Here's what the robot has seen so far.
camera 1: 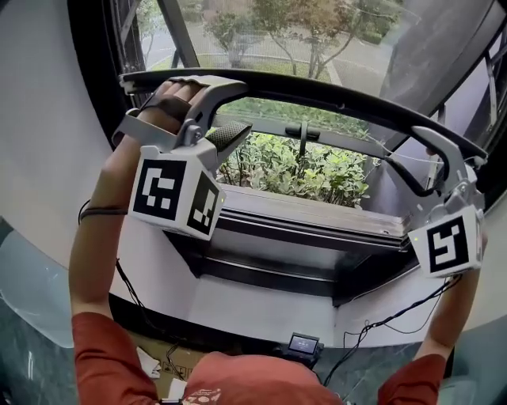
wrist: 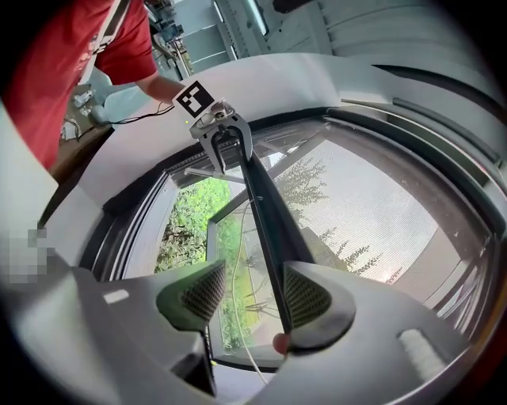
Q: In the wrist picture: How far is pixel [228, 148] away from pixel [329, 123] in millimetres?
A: 439 mm
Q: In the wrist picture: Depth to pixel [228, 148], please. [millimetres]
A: 440 mm
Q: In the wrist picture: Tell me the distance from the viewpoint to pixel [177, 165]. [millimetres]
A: 443 mm
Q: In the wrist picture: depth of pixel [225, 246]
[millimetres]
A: 545 mm
